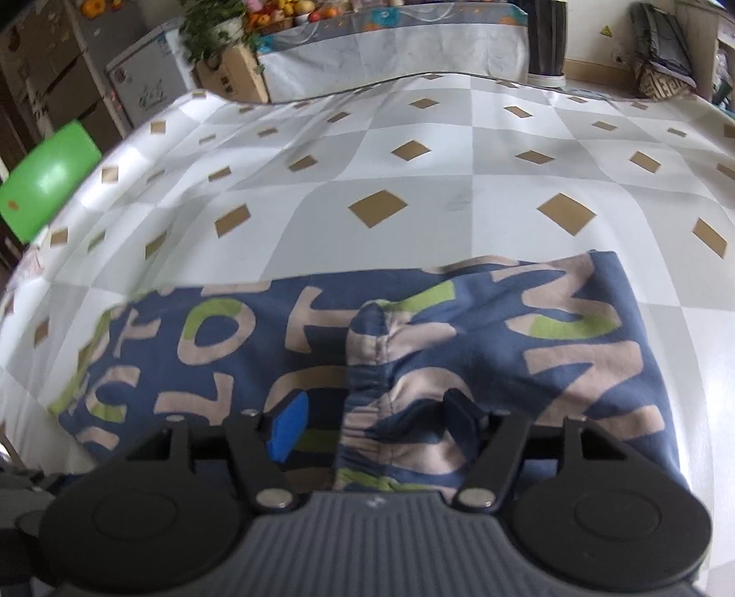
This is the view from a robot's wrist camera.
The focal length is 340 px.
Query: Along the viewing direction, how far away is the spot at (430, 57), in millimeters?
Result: 1165 millimeters
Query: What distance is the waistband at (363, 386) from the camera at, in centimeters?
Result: 16.1 centimeters
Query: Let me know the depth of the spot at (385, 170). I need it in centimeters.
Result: 41.0 centimeters
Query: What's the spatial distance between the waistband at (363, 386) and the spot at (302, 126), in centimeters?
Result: 65.0 centimeters
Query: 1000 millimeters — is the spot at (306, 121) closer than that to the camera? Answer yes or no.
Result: yes
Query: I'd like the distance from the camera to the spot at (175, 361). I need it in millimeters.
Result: 236 millimeters
